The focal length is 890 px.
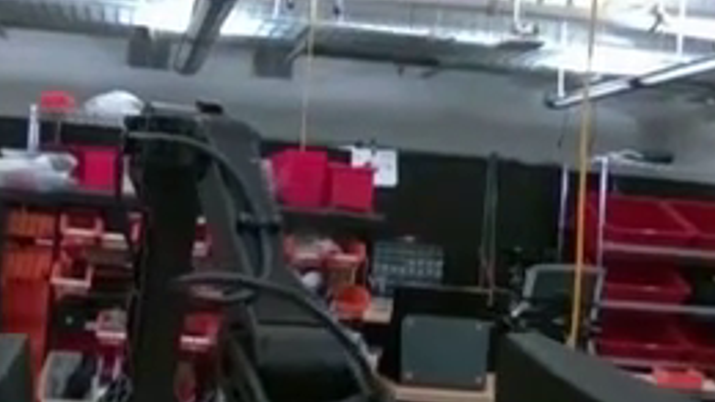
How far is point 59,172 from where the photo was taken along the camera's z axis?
2.690 m

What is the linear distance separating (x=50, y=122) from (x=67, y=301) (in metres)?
1.557

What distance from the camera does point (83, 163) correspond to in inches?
108.70

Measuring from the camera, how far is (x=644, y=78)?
589.7 centimetres

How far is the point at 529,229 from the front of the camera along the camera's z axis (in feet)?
18.639

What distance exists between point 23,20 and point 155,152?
495.9 centimetres

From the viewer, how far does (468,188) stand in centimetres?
564.9

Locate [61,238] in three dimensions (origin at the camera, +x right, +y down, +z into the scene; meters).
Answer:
(-0.906, 0.114, 2.605)

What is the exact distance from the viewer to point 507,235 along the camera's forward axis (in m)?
5.646

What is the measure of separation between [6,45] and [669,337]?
415.0cm

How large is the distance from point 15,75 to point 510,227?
10.357ft

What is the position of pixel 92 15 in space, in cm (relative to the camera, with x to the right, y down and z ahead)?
(-156.5, -110.0, 505.0)

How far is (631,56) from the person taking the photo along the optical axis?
19.271 ft

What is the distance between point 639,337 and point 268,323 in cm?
495.6

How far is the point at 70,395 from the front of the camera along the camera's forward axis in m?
2.478

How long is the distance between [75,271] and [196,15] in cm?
281.1

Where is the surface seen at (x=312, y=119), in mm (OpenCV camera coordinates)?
(-302, -499, 5535)

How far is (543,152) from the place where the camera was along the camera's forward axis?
5867 mm
